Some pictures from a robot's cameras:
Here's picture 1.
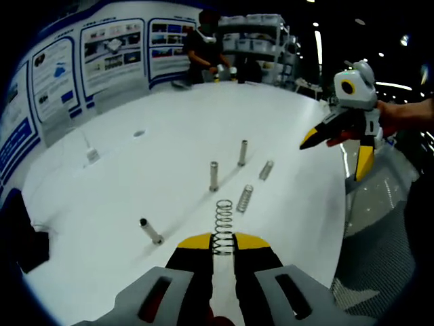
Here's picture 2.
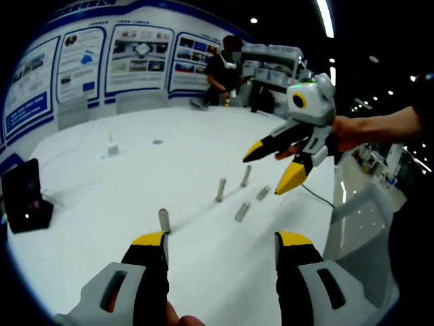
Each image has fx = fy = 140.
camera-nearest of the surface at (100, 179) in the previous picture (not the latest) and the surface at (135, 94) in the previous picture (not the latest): the surface at (100, 179) in the previous picture (not the latest)
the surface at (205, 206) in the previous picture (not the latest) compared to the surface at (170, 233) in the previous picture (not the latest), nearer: the surface at (170, 233) in the previous picture (not the latest)
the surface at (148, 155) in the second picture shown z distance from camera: 0.406 meters
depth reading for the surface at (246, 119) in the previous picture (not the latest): 0.517 meters
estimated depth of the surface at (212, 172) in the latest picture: 0.390 meters
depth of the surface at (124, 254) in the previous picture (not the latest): 0.148 meters
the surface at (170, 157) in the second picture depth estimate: 0.419 meters
